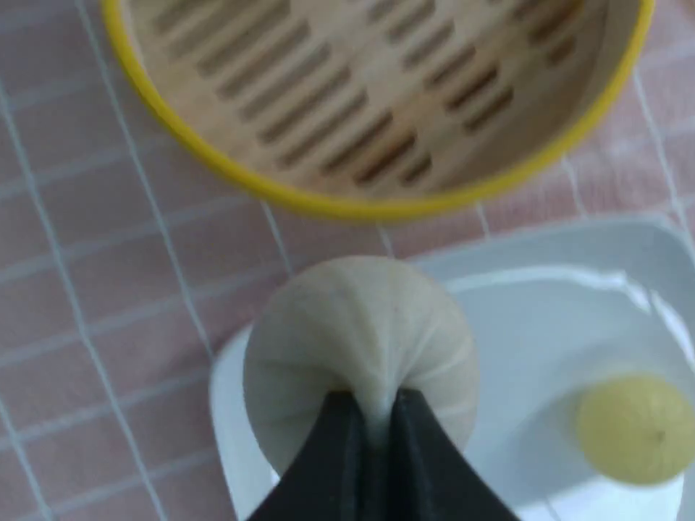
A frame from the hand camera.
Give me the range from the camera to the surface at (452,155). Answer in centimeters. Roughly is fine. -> 29
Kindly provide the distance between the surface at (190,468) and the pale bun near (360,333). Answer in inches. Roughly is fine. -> 9
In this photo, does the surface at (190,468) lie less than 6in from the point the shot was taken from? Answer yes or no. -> no
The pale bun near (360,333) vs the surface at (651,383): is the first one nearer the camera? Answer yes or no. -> yes
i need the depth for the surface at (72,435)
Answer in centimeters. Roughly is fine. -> 30
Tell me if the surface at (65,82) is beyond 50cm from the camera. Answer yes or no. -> no
